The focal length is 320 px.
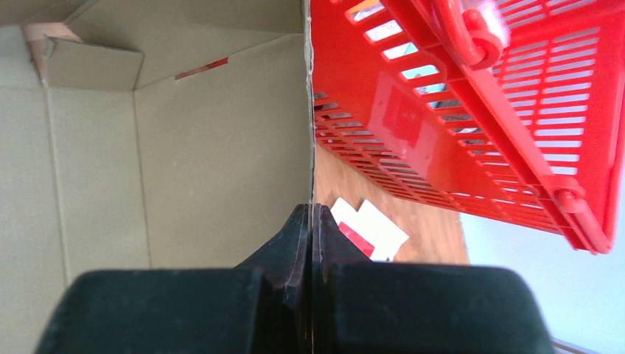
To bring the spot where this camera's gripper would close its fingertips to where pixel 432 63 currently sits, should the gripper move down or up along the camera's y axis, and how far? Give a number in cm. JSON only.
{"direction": "up", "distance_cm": 7.2}

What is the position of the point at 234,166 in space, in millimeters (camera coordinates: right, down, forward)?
(-50, -6, 211)

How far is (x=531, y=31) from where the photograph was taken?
0.42 m

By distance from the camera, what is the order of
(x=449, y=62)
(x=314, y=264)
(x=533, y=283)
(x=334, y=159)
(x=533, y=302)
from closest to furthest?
(x=533, y=302)
(x=314, y=264)
(x=449, y=62)
(x=334, y=159)
(x=533, y=283)

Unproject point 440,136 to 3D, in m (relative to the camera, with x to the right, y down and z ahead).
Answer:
(0.094, -0.028, 0.227)

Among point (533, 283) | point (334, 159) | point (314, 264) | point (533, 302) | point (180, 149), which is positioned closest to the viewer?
point (533, 302)

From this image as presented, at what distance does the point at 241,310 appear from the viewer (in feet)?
0.10

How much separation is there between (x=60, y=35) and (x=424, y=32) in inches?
10.35

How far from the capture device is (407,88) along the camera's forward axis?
7.49 inches

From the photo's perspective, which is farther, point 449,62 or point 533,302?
point 449,62

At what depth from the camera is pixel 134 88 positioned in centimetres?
27.3

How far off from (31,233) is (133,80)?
0.456ft

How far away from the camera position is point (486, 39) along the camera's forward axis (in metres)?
0.12

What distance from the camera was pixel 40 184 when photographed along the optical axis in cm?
23.3

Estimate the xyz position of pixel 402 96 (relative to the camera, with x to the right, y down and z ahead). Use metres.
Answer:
(0.060, -0.050, 0.203)

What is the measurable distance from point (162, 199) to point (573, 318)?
692 mm

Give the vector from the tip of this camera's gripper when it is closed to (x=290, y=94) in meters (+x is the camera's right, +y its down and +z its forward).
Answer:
(-0.005, -0.064, 0.030)

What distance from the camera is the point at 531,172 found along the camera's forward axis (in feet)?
0.68

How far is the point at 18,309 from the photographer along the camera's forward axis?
22.5 centimetres

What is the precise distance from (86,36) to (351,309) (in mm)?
294

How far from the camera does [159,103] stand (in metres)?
0.26

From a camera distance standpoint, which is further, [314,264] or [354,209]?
[354,209]

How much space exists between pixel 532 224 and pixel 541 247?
321 millimetres

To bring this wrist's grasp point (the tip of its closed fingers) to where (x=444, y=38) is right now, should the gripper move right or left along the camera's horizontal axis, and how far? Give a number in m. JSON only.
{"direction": "right", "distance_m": 0.061}

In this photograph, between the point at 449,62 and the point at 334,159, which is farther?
the point at 334,159

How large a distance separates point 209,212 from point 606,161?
378 millimetres

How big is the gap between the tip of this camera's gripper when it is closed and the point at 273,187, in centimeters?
4.8
